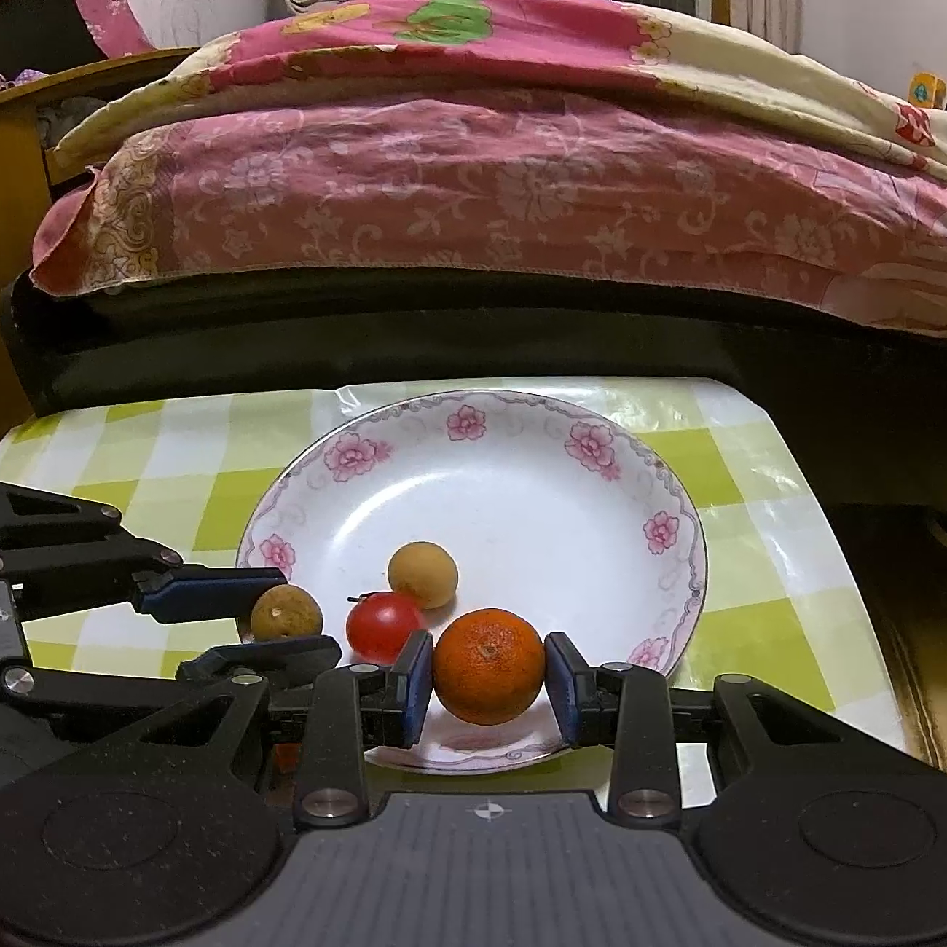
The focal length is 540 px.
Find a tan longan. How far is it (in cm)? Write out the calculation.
Pixel: (422, 575)
Edges: (394, 552), (455, 595)
Size in pixels = √((455 - 394)² + (595 - 552)²) = 75 px
Physical size ≈ 2.8 cm
Distance from the camera = focal length · physical size / size in pixels = 540 · 2.8 / 75 = 20.2 cm
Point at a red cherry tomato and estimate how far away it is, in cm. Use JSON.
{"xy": [384, 626], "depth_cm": 17.6}
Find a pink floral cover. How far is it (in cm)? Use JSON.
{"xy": [526, 167], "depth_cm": 24.0}
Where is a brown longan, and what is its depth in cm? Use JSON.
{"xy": [288, 613], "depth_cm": 16.0}
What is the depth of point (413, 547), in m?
0.202
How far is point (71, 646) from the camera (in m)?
0.194
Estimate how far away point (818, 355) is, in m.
0.287
